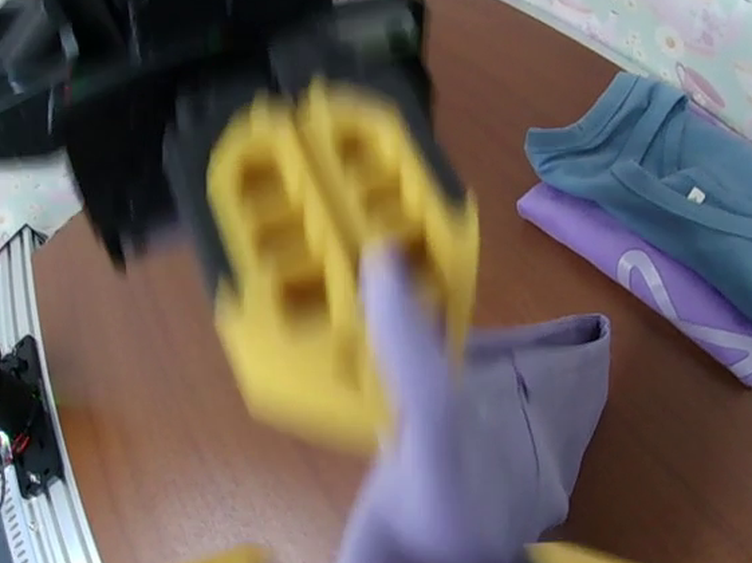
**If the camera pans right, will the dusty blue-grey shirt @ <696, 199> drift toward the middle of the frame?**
yes

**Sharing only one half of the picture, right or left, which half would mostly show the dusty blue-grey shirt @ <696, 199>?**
right

